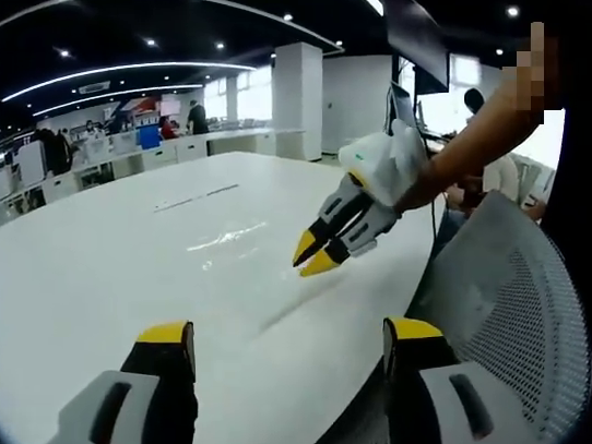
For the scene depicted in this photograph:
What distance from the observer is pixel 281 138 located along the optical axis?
12.489ft

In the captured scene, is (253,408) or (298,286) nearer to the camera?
(253,408)

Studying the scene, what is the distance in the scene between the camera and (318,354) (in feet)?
0.69

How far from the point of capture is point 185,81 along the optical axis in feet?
15.49

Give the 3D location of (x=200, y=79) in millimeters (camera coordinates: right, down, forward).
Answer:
(-2469, -3742, 4866)

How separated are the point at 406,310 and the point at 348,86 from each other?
4680mm

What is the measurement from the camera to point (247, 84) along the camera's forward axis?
4799mm

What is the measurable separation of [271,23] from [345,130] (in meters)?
2.51

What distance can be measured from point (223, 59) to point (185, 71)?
117.2 centimetres

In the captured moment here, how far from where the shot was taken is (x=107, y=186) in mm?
802

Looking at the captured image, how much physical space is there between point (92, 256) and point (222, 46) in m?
5.02

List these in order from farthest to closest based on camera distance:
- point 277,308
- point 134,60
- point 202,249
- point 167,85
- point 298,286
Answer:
1. point 167,85
2. point 134,60
3. point 202,249
4. point 298,286
5. point 277,308

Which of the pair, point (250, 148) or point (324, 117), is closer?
point (250, 148)

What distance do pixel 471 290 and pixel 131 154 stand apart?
256.5 centimetres

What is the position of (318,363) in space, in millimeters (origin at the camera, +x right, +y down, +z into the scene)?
(24, 142, 201)

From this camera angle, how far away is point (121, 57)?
2786 mm

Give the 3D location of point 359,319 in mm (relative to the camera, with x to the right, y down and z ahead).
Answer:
(77, 116, 254)

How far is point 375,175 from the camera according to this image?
19.9cm

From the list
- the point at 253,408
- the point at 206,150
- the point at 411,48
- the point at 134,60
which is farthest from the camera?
the point at 134,60

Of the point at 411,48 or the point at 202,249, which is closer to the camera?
the point at 202,249

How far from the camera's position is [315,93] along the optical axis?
12.596 feet

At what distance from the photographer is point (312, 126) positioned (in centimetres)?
400.9

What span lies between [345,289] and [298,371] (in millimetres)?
139
